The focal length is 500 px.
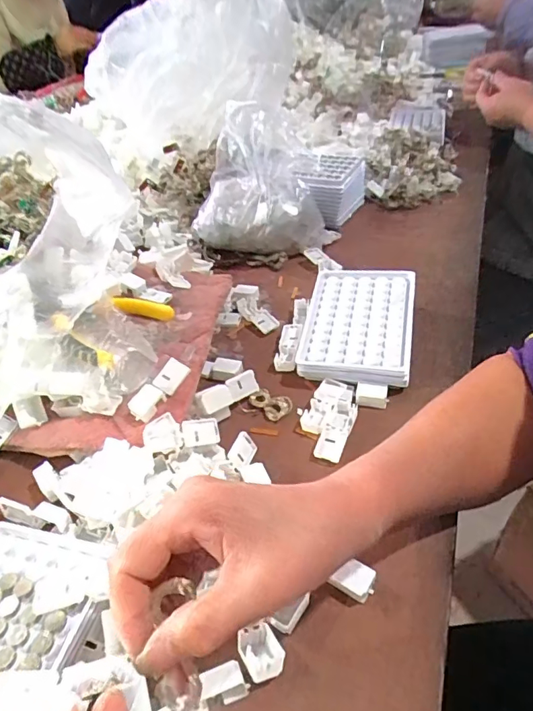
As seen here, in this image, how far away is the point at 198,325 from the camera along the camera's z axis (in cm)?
45.0

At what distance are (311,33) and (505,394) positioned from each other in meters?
1.120

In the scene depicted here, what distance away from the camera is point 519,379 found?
337mm

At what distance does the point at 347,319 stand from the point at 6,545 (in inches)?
12.67

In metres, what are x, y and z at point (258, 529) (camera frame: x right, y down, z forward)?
(-0.003, 0.074, 0.212)

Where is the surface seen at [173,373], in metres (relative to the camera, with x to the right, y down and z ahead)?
(-0.075, 0.014, 0.398)

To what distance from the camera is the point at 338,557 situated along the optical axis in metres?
0.219

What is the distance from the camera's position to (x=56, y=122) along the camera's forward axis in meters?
0.359

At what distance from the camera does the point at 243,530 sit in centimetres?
21.2

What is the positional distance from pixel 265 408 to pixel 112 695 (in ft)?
0.845

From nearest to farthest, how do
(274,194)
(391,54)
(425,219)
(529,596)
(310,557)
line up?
(310,557) → (274,194) → (425,219) → (529,596) → (391,54)

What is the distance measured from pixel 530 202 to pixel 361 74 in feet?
1.601

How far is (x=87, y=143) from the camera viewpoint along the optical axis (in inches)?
15.81

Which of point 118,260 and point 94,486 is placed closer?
point 94,486

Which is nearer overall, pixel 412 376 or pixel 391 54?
pixel 412 376

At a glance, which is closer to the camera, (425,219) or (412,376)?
(412,376)

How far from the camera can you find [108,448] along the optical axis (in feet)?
1.184

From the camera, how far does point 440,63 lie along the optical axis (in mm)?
1229

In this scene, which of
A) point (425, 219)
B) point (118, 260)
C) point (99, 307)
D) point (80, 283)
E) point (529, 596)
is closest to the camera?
point (99, 307)

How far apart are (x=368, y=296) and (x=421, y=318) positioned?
5.9 cm

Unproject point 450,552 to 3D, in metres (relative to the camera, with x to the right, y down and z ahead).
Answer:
(0.116, 0.124, 0.313)

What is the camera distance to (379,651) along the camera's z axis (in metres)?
0.276

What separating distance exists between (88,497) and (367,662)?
20.2 cm
